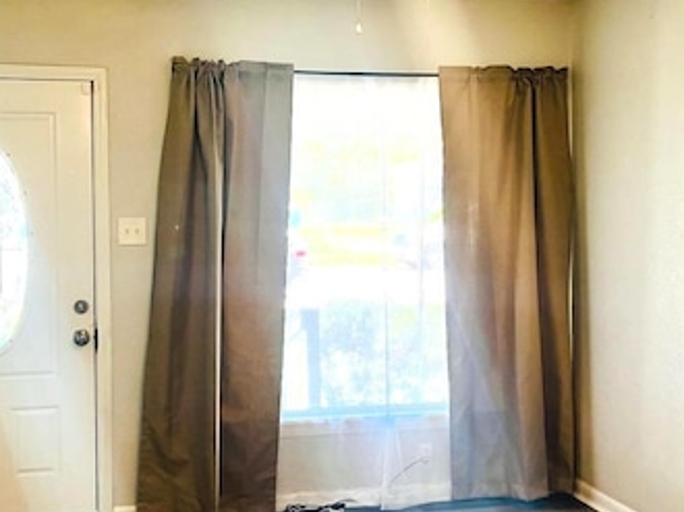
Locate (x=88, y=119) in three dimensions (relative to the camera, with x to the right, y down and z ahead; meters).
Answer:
(-1.13, -0.61, 4.15)

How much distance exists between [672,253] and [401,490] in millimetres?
1684

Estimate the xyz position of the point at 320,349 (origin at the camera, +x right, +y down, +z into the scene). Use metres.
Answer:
(-0.10, 0.44, 4.49)

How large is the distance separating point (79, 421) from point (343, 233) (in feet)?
4.83

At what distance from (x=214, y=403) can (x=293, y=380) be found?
440 millimetres

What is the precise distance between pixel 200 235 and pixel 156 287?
301 mm

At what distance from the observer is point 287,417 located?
4.47 m

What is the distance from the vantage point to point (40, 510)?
4210 millimetres

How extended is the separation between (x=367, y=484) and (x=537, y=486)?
0.81 m

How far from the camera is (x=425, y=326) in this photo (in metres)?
4.57

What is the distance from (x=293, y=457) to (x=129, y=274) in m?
1.15

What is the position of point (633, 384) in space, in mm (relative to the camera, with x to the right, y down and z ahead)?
(1292, 570, 4267)

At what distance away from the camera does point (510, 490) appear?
4.61 meters

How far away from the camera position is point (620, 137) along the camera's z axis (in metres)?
4.28

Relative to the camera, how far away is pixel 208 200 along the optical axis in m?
4.19

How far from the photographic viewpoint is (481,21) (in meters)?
4.60

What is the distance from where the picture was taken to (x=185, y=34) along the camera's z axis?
13.9 ft

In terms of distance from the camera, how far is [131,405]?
14.0ft
